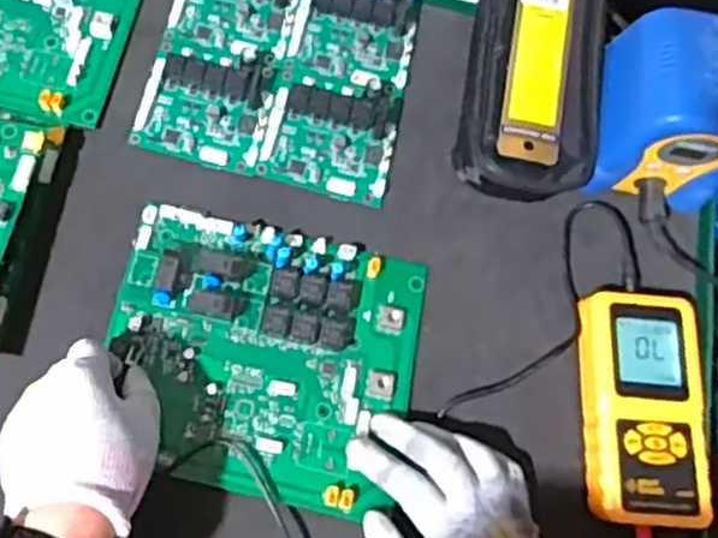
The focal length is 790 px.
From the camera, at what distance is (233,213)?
1.794 ft

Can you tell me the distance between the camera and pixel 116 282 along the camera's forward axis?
1.710ft

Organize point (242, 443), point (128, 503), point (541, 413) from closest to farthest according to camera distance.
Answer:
point (128, 503)
point (242, 443)
point (541, 413)

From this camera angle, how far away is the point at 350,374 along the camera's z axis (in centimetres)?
52.8

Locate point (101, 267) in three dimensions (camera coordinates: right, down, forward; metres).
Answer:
(-0.176, -0.001, 0.521)

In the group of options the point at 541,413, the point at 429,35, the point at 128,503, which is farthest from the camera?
the point at 429,35

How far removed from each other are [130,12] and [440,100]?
24.6cm

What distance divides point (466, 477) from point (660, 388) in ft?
0.48

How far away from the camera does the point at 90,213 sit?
527mm

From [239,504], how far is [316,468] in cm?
5.3

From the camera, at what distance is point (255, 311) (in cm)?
52.5

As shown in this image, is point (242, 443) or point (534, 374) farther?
point (534, 374)

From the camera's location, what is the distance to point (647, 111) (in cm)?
53.4

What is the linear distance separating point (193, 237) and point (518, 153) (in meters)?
0.23

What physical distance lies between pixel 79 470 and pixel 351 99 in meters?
0.32

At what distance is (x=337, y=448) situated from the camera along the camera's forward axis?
515mm

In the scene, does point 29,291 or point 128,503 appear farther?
point 29,291

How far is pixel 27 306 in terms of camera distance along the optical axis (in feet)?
1.66

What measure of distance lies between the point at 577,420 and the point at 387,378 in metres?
0.13

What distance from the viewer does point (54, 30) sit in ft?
1.81

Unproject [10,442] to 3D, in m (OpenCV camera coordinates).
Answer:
(-0.189, 0.095, 0.416)

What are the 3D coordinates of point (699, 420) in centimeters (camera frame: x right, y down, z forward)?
(20.9, 9.3, 54.1)

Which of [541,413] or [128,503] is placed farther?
[541,413]
